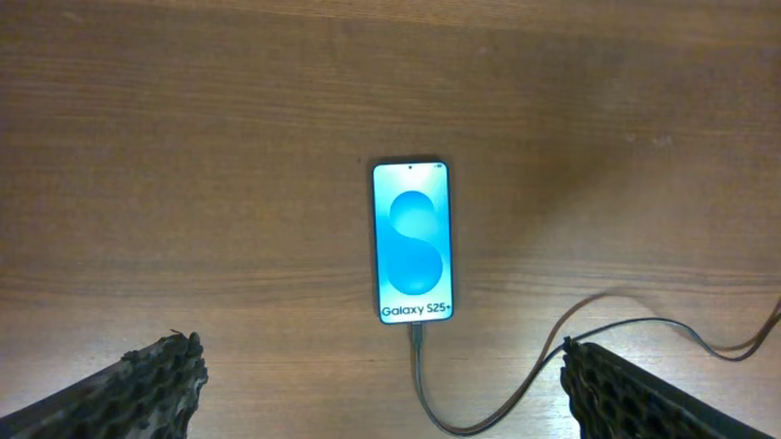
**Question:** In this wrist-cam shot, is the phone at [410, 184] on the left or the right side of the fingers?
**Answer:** Right

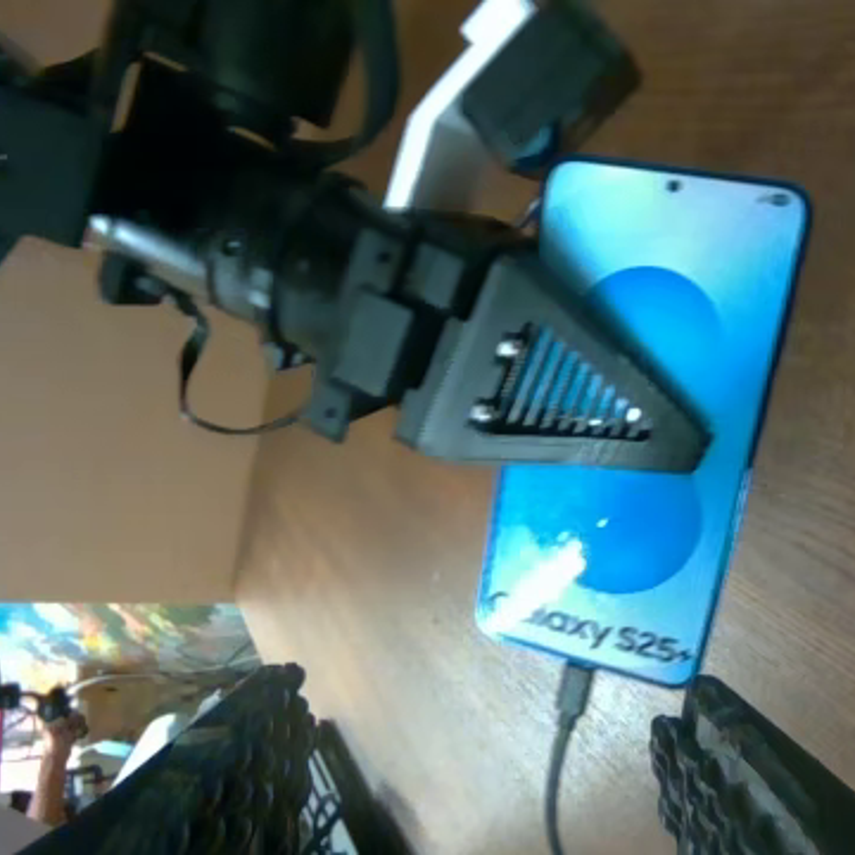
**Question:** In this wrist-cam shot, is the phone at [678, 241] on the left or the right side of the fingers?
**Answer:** Right

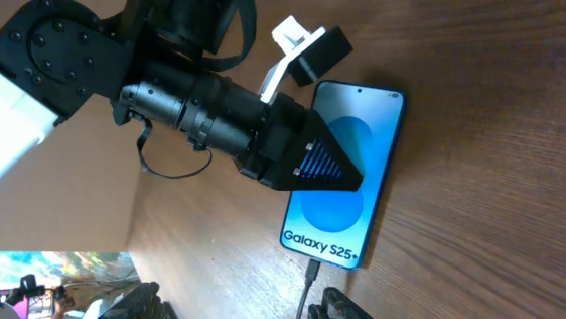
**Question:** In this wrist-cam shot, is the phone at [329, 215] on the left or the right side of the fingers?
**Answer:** Right

